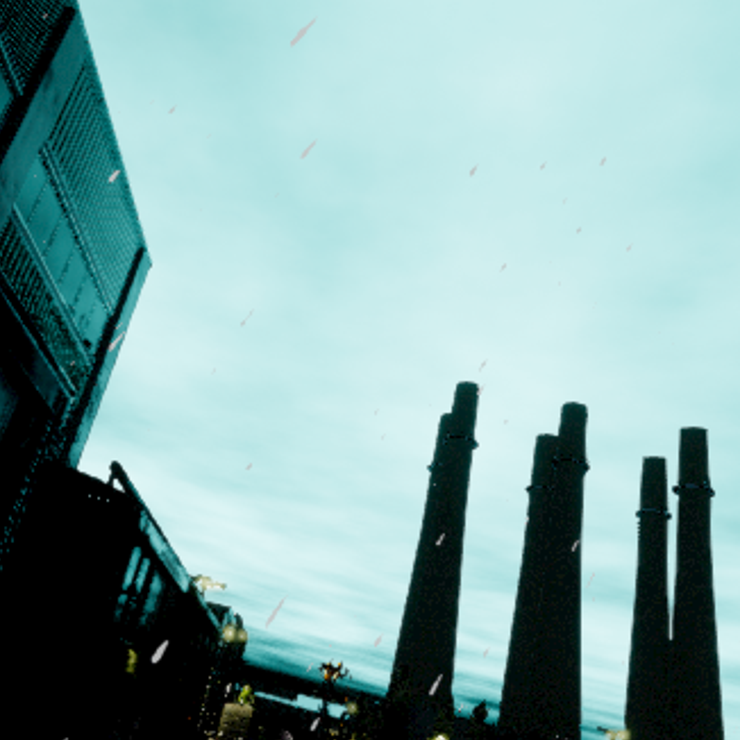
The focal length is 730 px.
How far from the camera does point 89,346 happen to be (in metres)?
18.9

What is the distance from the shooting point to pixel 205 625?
1428cm

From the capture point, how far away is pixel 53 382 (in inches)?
178

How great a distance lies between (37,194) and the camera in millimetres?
14336

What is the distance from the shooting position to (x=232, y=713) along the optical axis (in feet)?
204

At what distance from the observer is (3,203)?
1243 cm

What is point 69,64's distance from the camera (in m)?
14.1

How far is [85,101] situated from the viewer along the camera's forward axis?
15.6 m

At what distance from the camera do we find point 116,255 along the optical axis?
63.5ft

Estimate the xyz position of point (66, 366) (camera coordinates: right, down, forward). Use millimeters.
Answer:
(-7696, -112, 17250)

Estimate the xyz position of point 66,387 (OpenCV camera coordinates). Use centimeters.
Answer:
(-213, 11, 477)

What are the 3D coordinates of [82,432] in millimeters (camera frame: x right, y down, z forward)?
(-7880, 1677, 18661)
